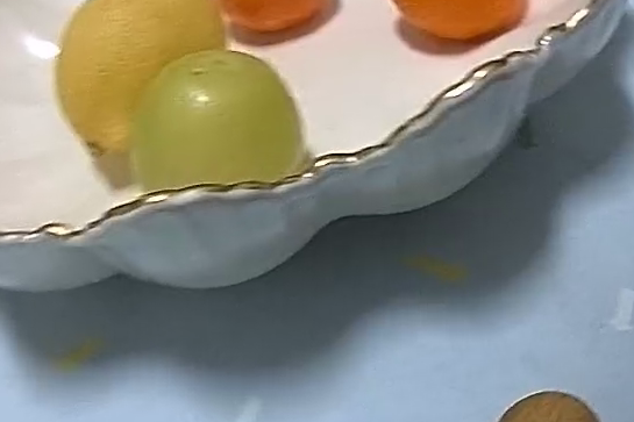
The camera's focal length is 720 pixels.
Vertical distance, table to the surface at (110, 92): 4.1 cm
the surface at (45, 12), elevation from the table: 2.5 cm
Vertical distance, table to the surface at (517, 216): 0.0 cm
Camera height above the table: 14.5 cm
